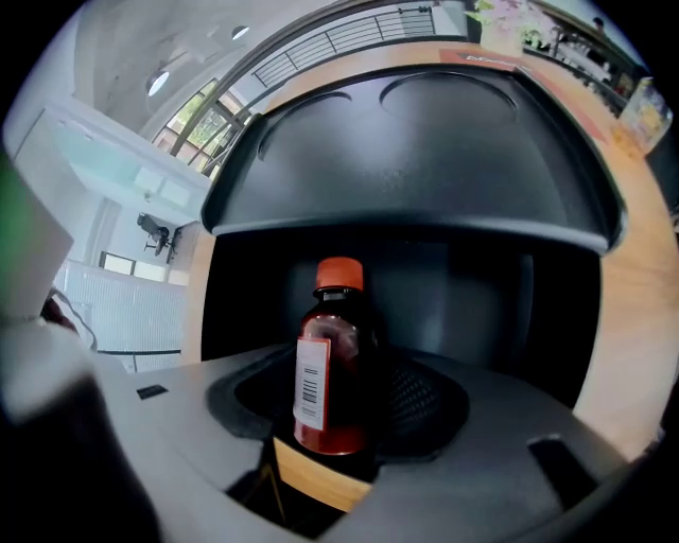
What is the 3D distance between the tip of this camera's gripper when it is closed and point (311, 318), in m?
0.036

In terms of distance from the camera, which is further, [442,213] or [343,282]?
[343,282]

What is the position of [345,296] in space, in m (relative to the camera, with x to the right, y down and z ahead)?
(0.002, 0.016, 0.087)

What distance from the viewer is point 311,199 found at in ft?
0.239

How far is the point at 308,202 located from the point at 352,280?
0.047 m

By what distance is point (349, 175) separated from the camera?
6.7cm

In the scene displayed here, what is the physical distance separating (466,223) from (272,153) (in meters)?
0.128

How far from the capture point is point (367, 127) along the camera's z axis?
2.72 inches

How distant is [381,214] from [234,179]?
0.125m

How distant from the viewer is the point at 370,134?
0.221 feet

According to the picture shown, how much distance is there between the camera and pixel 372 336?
0.084 metres

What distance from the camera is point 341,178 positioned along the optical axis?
69 mm

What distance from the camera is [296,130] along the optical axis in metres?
0.093

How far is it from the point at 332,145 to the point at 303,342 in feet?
0.357

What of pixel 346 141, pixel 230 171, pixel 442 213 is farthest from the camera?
pixel 230 171

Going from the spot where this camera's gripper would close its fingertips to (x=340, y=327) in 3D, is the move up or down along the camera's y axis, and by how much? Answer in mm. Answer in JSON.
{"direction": "up", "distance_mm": 23}

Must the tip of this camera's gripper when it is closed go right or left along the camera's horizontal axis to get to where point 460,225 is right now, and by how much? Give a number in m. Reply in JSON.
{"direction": "right", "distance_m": 0.050}

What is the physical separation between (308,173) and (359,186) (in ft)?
0.107

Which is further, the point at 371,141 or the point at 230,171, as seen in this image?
the point at 230,171

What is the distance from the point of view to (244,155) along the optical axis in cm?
11.1

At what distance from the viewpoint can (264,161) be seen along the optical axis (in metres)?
0.099

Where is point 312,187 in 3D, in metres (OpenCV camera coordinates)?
(-0.014, -0.040, 0.074)

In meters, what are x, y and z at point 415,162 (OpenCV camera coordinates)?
(0.031, -0.044, 0.056)

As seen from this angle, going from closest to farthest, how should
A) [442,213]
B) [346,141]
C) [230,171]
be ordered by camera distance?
[442,213] < [346,141] < [230,171]

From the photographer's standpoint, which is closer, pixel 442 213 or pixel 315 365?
pixel 442 213

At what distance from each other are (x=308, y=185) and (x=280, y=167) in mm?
34

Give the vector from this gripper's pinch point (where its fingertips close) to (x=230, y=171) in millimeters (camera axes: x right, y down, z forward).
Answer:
(-86, -134, 0)
